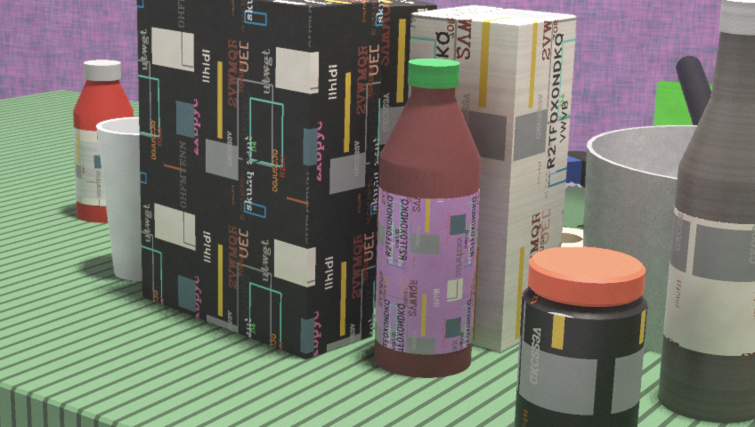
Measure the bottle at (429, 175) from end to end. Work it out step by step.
Physical size ≈ 18.9 cm
Edge pixels: (422, 377), (434, 59)
Size in the image = √((434 − 422)² + (377 − 59)²) = 318 px
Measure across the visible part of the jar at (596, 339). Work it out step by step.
Physical size ≈ 6.2 cm
Edge pixels: (520, 335), (644, 342)
Size in the image = √((644 − 520)² + (342 − 335)²) = 124 px
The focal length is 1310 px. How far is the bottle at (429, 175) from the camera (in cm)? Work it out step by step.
Depth = focal length × physical size ÷ size in the image = 1310 × 18.9 ÷ 318 = 77.9 cm
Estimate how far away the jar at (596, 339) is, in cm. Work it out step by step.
Depth = focal length × physical size ÷ size in the image = 1310 × 6.2 ÷ 124 = 65.5 cm
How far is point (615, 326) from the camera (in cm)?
64.5
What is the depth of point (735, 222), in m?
0.698
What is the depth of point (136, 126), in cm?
96.7
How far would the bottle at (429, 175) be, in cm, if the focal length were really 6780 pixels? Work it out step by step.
Depth = focal length × physical size ÷ size in the image = 6780 × 18.9 ÷ 318 = 403.0 cm
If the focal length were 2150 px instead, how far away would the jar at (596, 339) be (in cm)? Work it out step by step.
Depth = focal length × physical size ÷ size in the image = 2150 × 6.2 ÷ 124 = 107.5 cm
